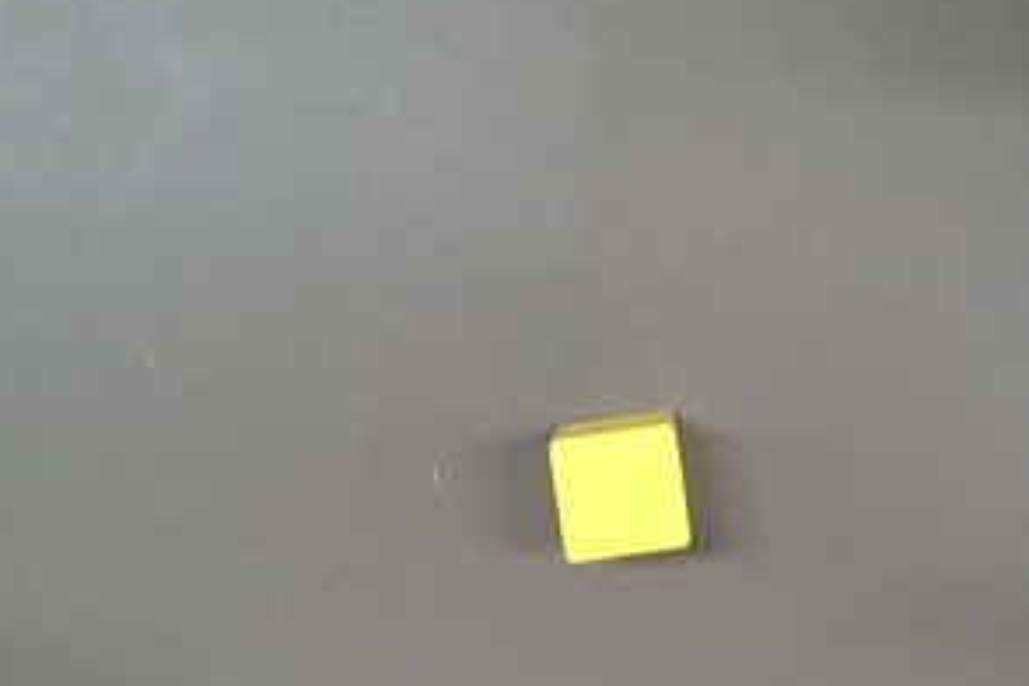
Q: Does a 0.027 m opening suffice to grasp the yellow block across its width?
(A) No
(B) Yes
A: A
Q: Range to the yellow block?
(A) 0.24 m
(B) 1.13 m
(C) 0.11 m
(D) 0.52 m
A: D
